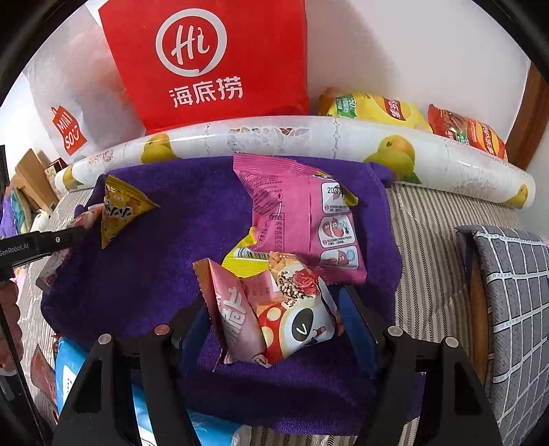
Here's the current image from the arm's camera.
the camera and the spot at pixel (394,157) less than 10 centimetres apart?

nope

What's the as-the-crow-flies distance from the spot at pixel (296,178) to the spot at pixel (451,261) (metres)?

about 0.17 metres

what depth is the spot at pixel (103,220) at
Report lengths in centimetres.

about 17 centimetres

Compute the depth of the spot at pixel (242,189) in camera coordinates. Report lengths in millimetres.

about 200 millimetres

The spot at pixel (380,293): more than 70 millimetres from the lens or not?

yep

